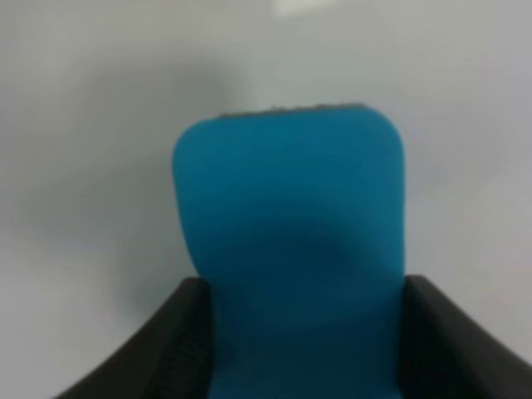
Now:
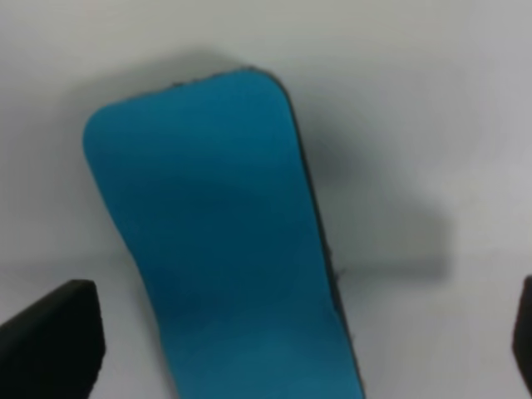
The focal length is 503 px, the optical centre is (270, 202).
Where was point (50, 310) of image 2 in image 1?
on the gripper
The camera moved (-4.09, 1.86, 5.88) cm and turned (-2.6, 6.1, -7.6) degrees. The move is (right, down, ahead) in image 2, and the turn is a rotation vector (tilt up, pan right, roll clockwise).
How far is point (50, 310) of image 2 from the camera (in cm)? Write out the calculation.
Same point in image 1: it moves with the camera, so can't triangulate
Depth ≈ 10.4 cm
